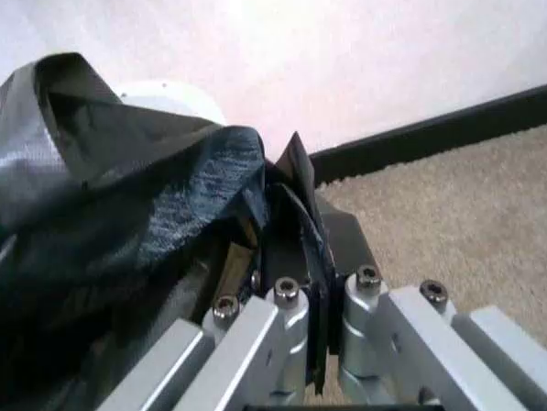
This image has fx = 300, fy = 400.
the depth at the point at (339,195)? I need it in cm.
49.6 cm.

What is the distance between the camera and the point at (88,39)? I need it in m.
0.387 m.

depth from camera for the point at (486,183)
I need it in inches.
17.4 in.

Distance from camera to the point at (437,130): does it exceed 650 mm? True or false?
False.

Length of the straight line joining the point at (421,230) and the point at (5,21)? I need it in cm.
59.0 cm.

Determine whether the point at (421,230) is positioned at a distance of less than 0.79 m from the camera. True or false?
True.

